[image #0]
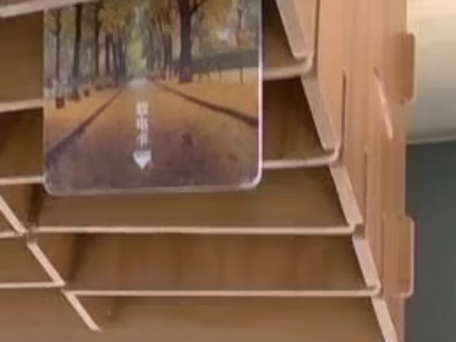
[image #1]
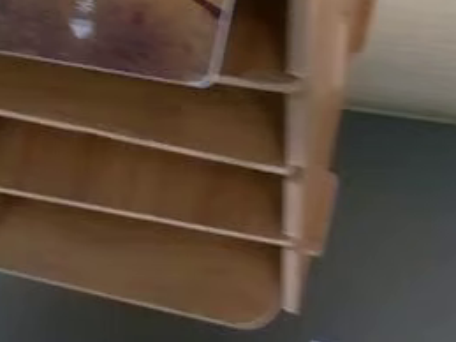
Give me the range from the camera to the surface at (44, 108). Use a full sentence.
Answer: The range from the camera to the surface at (44, 108) is 19.5 centimeters.
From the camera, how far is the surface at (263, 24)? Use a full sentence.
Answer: From where the picture was taken, the surface at (263, 24) is about 17.0 centimeters away.
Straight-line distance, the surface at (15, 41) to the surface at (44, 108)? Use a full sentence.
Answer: The actual distance between the surface at (15, 41) and the surface at (44, 108) is close to 3.5 centimeters.
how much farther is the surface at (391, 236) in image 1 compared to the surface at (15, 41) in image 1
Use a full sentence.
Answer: Taking the surface at (15, 41) in image 1 as the reference, the surface at (391, 236) in image 1 is farther away by 18.3 centimeters.
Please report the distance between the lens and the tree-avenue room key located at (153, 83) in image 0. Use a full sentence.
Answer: The distance between the lens and the tree-avenue room key located at (153, 83) in image 0 is 18.7 centimeters.
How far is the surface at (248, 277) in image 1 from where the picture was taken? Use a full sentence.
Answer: The surface at (248, 277) in image 1 sits 22.5 centimeters from the camera.
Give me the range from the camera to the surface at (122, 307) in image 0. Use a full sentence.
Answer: From the lens, the surface at (122, 307) in image 0 is about 27.0 centimeters away.
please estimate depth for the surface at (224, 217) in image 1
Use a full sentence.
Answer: The range from the camera to the surface at (224, 217) in image 1 is 20.7 centimeters.
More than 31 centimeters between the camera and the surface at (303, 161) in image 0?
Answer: no
